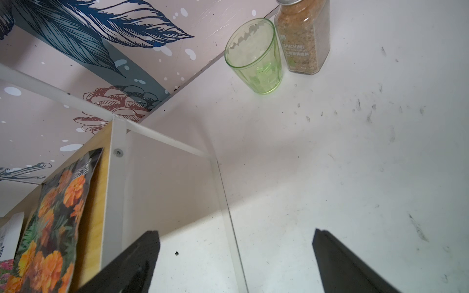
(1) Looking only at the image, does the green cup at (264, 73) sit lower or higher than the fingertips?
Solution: Higher
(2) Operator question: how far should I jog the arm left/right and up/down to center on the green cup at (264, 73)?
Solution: Right: 4.0 centimetres, then up: 6.8 centimetres
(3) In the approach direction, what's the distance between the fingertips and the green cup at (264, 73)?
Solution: 18.5 centimetres
